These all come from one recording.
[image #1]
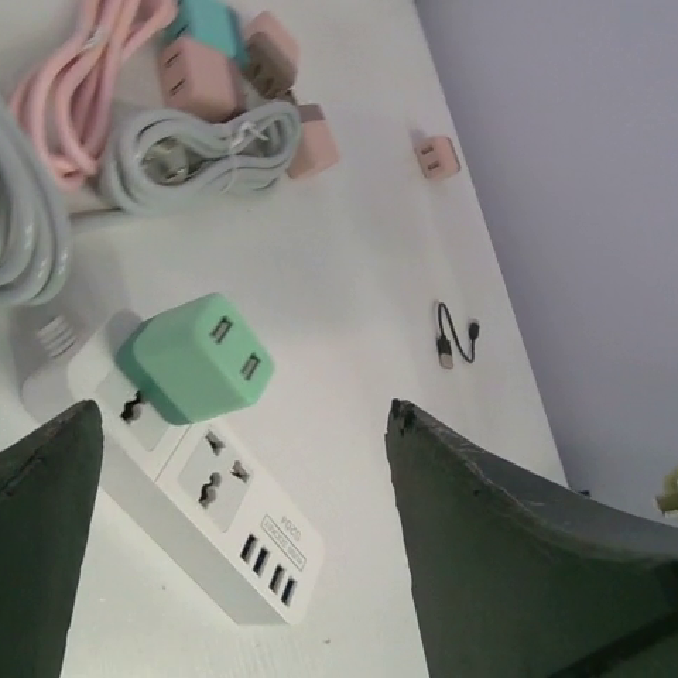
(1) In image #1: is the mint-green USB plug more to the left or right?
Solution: left
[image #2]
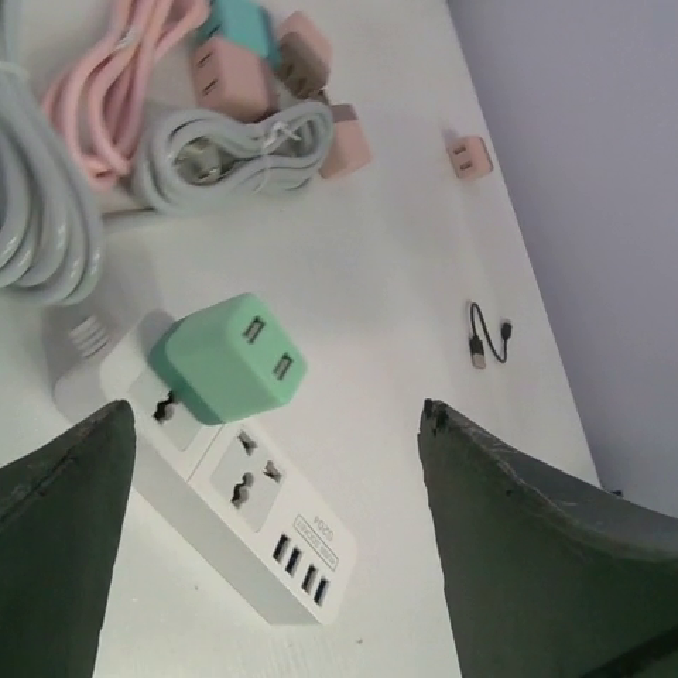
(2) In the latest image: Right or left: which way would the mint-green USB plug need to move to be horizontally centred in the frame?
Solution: right
